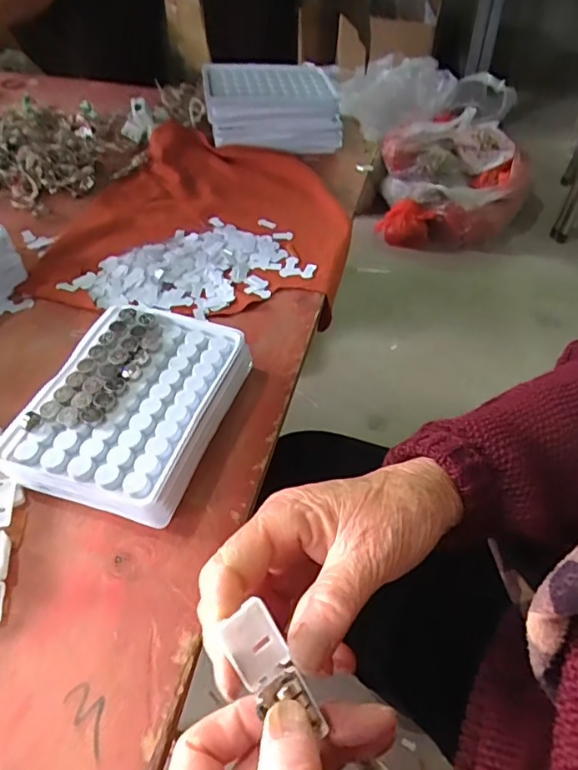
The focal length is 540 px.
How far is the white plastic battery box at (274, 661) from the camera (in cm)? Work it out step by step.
Endpoints: (246, 600), (322, 738)
Real span ≈ 5.7 cm
Apparent span = sqrt((322 - 246)^2 + (738 - 600)^2) = 158 px
Depth = focal length * real span / apparent span = 540 * 5.7 / 158 = 19.5 cm
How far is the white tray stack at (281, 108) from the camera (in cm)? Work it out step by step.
Endpoints: (206, 109), (340, 110)
Real span ≈ 14.1 cm
Apparent span = sqrt((340 - 206)^2 + (110 - 109)^2) = 134 px
Depth = focal length * real span / apparent span = 540 * 14.1 / 134 = 56.8 cm
